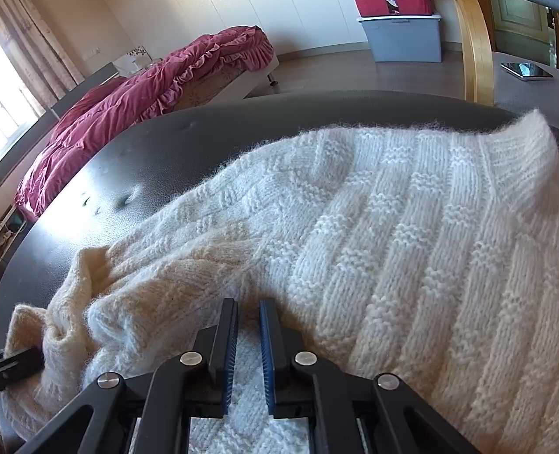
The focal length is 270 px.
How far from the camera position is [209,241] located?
0.500 ft

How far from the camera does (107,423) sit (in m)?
0.044

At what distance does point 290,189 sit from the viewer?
0.156 metres

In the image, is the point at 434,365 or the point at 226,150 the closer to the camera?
the point at 434,365

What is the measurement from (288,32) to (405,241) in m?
2.529

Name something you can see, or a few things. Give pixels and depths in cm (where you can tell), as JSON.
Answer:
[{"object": "cream knitted sweater", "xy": [409, 244], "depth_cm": 11.2}, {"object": "phone", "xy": [528, 70]}, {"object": "magenta quilt", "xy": [150, 103], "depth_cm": 94.3}, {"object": "round black table", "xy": [185, 147], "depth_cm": 29.4}]

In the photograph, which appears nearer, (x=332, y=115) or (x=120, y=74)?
(x=332, y=115)

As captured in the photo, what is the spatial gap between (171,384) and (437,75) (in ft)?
6.027

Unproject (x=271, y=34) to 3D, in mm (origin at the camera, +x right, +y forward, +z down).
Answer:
(-19, 2029, -1757)

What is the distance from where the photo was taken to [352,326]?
0.105 metres

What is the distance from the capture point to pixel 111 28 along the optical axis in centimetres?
213.5

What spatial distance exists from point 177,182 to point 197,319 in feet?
0.528

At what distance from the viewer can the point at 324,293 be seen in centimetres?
11.4

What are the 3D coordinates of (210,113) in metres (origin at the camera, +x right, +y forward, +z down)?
(-0.091, 0.339, -0.156)

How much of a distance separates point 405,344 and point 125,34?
3.821 metres

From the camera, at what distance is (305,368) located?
7.3cm

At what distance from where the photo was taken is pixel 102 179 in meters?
0.356

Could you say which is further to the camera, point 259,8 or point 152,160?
point 259,8
